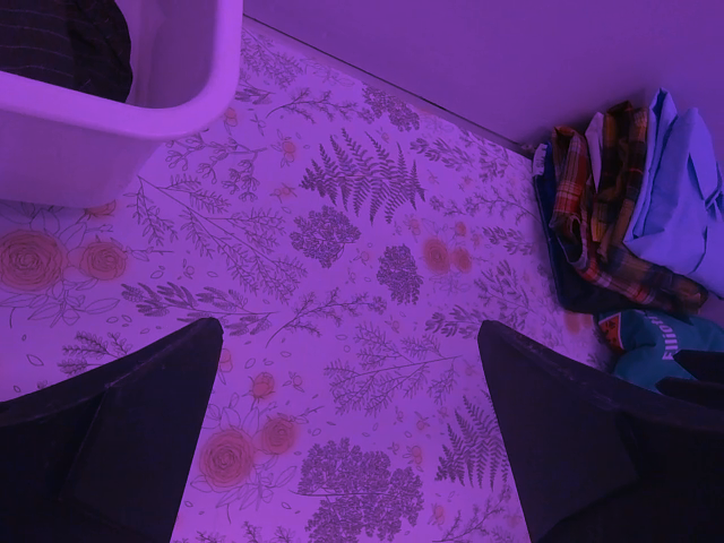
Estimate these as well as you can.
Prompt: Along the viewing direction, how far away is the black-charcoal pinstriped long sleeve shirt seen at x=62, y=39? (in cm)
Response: 25 cm.

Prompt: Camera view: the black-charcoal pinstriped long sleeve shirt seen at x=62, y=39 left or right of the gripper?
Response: Left.

